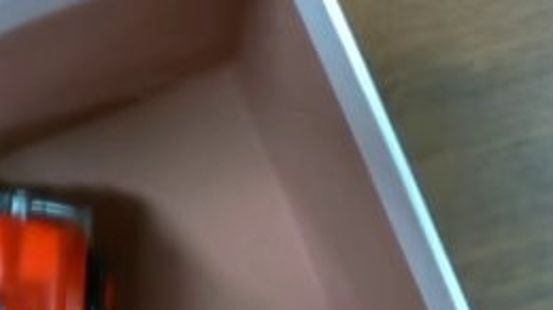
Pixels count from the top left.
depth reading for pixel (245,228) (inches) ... 7.2
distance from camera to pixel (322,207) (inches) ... 6.6
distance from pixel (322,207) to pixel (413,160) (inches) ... 1.5
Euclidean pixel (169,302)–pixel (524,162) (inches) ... 4.1
